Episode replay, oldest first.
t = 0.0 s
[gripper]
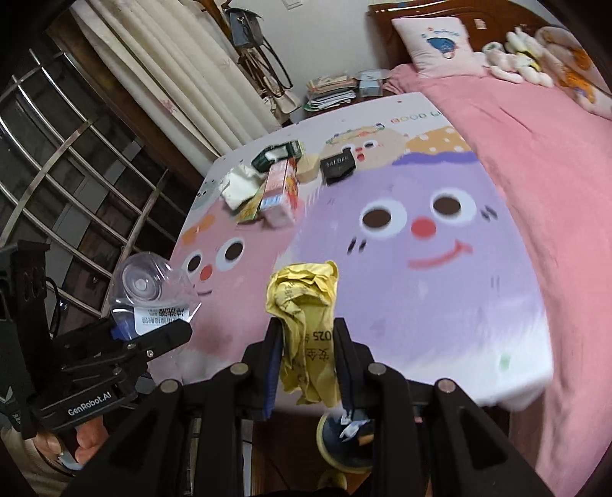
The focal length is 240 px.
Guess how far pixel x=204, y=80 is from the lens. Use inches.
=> 21.8 in
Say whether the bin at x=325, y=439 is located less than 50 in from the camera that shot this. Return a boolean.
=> true
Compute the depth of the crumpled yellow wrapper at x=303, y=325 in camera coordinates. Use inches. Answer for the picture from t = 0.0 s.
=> 4.1 in
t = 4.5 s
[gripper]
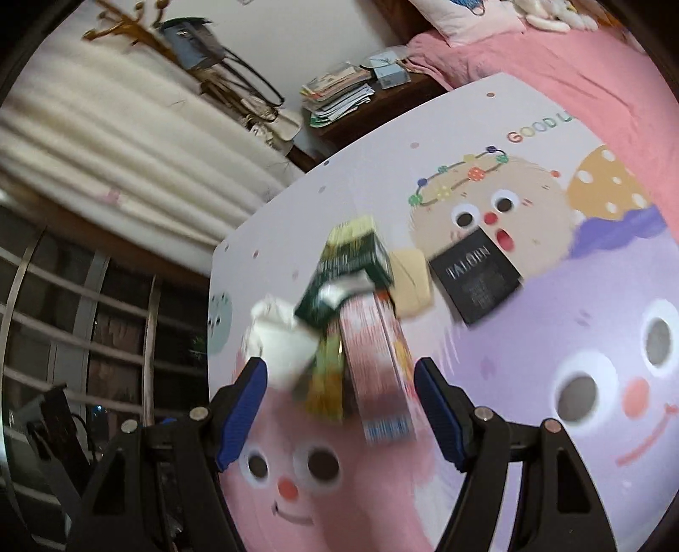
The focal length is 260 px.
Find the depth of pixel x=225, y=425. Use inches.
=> 2.8 in
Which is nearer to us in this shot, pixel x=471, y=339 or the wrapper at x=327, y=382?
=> pixel x=471, y=339
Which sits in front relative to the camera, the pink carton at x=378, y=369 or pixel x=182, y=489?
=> pixel x=182, y=489
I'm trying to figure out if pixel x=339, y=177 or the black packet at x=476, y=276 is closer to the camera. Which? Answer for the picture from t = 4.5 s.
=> the black packet at x=476, y=276
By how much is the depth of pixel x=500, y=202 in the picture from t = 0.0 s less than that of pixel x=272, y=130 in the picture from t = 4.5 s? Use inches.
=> 18.5 in
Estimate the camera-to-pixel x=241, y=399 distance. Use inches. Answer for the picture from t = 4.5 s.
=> 3.3 in
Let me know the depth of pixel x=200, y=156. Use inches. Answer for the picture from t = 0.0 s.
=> 27.0 in
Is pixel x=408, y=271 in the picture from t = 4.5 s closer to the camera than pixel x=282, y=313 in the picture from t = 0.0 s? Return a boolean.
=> false
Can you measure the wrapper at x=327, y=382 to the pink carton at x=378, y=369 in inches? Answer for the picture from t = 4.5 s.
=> 2.8 in
